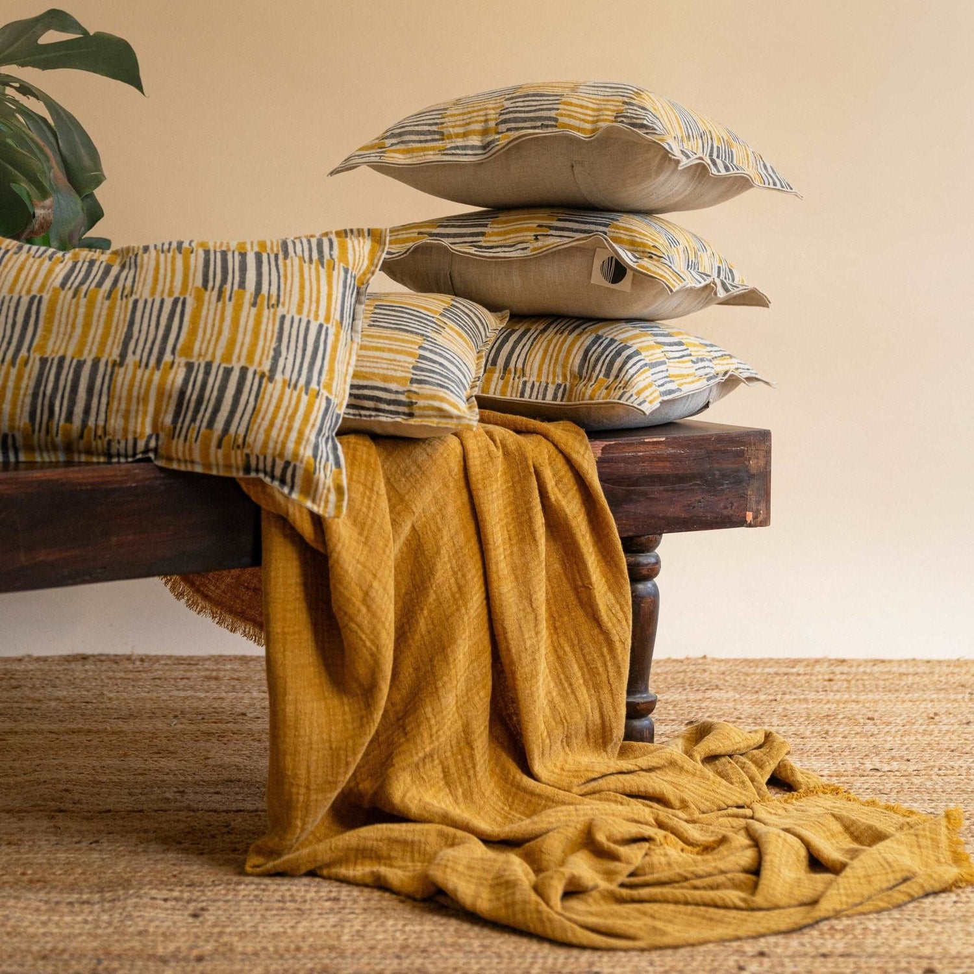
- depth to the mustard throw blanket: 1.70 metres
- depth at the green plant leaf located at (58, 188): 2.01 metres
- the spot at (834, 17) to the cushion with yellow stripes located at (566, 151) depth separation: 0.64 metres
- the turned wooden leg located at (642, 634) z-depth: 1.86 metres
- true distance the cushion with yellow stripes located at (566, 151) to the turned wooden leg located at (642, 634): 0.54 metres
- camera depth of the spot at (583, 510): 1.78 metres
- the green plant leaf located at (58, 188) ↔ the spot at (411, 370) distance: 0.61 metres
